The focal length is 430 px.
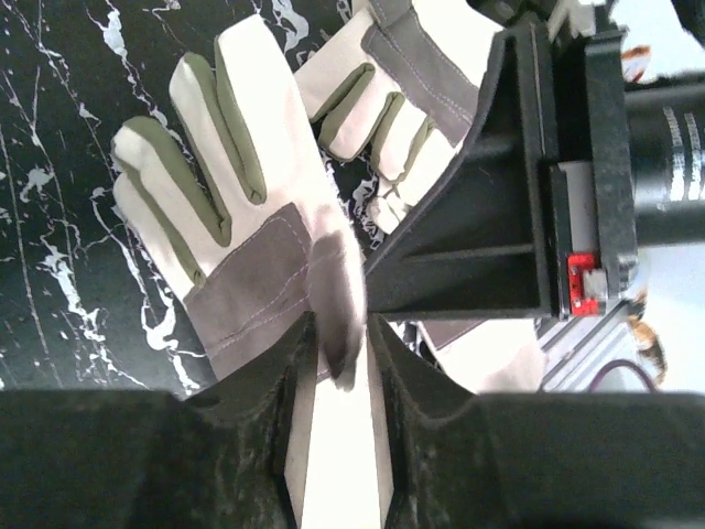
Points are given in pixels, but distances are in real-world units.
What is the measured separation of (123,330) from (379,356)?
0.670 feet

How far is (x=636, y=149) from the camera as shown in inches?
5.36

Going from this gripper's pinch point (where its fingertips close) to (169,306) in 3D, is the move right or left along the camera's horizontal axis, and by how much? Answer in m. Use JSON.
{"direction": "left", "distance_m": 0.109}

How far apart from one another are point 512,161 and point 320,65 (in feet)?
0.699

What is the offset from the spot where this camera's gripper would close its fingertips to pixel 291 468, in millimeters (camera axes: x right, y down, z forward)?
(-11, 26, -54)

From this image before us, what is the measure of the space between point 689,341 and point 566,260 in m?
0.514

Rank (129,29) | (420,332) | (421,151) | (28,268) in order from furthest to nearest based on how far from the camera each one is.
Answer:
(420,332), (421,151), (129,29), (28,268)

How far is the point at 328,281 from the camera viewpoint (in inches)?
6.44

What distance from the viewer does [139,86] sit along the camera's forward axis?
26.7 centimetres

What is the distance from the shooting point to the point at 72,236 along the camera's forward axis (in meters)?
0.245

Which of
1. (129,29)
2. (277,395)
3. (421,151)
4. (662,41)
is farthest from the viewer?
(662,41)

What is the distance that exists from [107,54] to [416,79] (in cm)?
23.3

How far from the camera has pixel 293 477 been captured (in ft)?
0.327

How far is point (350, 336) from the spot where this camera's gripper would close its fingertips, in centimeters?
1.3

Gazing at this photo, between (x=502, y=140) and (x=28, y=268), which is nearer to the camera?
(x=502, y=140)

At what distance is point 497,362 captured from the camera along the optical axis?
1.265 ft

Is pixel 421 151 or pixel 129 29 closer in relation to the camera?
pixel 129 29

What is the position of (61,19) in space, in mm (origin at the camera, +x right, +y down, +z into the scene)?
(-164, -144, 247)

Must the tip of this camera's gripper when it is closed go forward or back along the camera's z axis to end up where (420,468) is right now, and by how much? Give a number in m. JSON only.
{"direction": "back", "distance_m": 0.092}

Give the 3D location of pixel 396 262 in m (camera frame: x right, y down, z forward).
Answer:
(0.020, -0.002, 0.164)

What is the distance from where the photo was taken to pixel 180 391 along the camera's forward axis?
0.271 meters

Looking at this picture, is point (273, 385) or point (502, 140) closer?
point (273, 385)

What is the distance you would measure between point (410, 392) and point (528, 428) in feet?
0.157

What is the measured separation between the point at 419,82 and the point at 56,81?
0.263m

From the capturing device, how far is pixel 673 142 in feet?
0.440

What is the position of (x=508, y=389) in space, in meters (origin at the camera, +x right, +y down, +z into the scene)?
(0.150, 0.110, 0.392)

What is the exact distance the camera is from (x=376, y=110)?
0.324m
